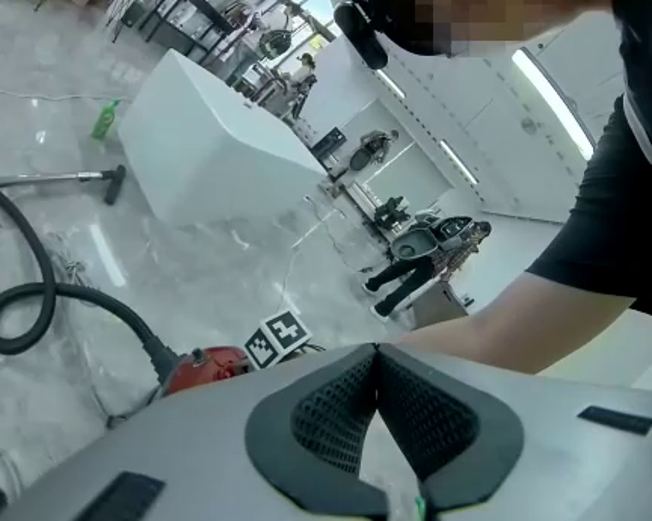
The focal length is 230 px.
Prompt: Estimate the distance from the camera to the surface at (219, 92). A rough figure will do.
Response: around 1.0 metres

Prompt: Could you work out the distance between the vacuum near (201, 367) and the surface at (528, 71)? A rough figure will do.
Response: around 2.6 metres

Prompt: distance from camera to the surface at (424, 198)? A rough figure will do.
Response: around 5.2 metres

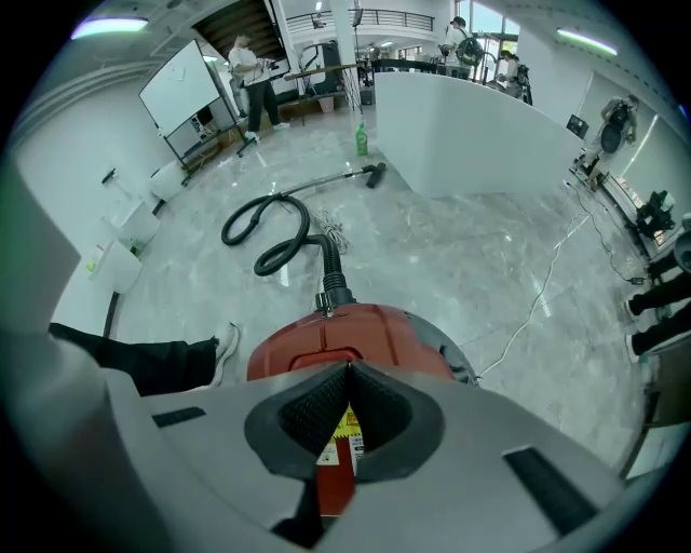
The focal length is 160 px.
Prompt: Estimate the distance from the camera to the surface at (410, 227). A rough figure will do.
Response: around 0.7 metres

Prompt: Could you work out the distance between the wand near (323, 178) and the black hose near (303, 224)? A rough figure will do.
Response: around 0.4 metres

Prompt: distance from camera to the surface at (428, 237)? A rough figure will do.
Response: around 0.7 metres

